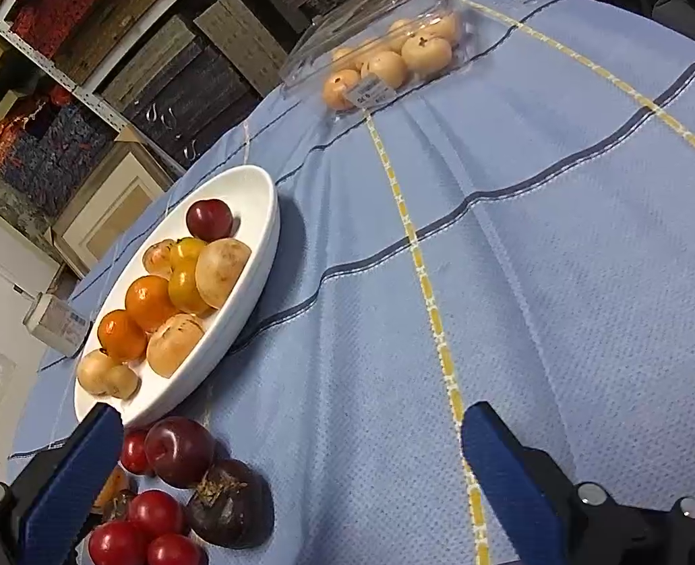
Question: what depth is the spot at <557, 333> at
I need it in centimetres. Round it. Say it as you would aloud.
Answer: fourteen centimetres

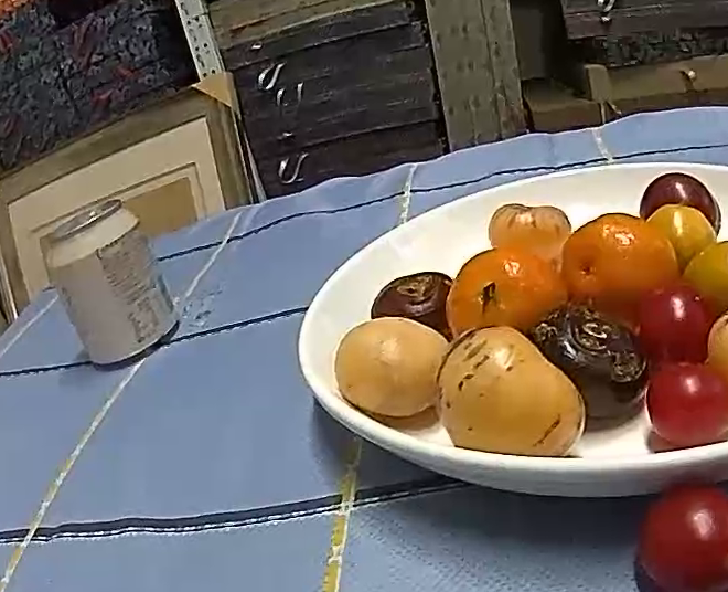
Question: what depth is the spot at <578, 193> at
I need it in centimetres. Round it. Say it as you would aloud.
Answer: thirty-seven centimetres

